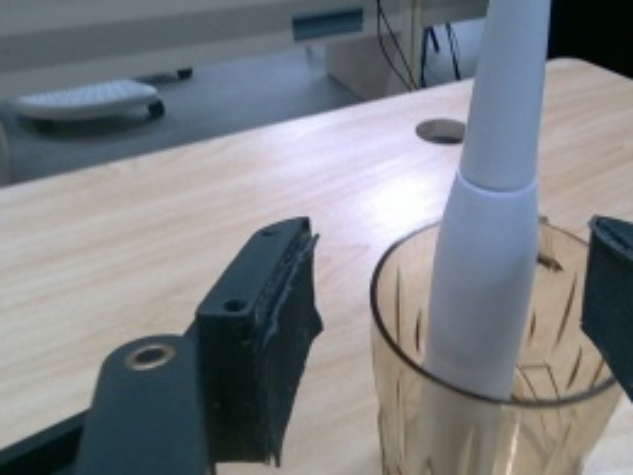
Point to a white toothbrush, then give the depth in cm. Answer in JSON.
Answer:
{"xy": [493, 179], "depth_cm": 12.0}

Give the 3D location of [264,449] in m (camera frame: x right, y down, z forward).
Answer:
(-0.007, 0.030, 0.077)

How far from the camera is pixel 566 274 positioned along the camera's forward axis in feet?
0.560

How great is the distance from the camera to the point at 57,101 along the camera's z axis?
1678mm

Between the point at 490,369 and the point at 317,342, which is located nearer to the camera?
the point at 490,369

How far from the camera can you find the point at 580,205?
345 millimetres

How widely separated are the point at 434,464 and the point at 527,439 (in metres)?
0.033

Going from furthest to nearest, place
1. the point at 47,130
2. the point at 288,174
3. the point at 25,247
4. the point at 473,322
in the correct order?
the point at 47,130
the point at 288,174
the point at 25,247
the point at 473,322

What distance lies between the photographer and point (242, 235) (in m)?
0.345

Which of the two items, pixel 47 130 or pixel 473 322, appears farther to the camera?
pixel 47 130

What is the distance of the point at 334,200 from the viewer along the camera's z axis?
0.368m

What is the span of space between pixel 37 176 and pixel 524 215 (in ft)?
5.366

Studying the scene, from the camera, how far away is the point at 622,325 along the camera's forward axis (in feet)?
0.270

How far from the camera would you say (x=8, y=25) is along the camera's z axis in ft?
3.763

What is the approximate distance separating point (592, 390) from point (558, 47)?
4.588 ft

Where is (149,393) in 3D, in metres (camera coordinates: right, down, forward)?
(-0.019, 0.018, 0.064)

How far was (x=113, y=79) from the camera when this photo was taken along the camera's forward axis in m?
1.281
